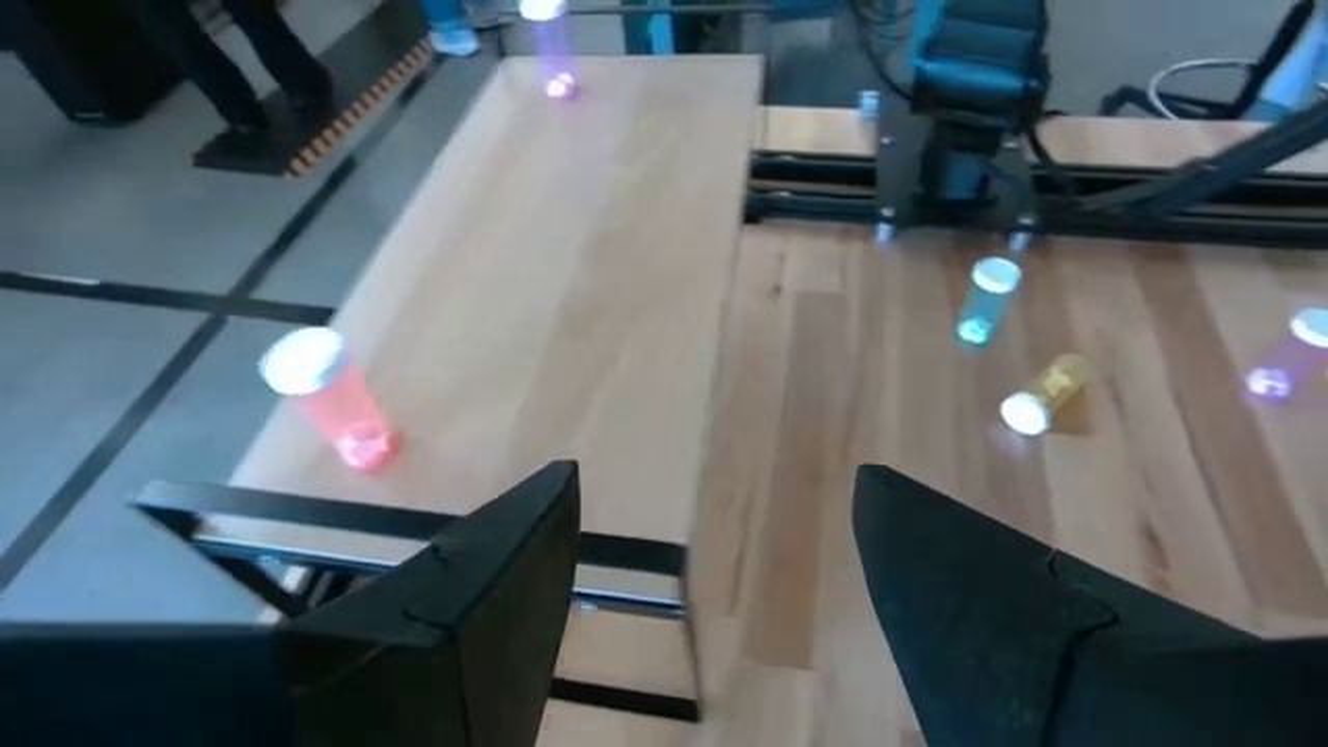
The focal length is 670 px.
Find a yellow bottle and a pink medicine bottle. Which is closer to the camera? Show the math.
Yellow bottle: at (1030, 405), depth ≈ 42.4 cm
Pink medicine bottle: at (312, 374), depth ≈ 23.7 cm
Comparison: 23.7 < 42.4
Closer to the camera: pink medicine bottle
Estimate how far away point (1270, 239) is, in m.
0.515
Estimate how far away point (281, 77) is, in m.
2.464
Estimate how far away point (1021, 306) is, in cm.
50.2
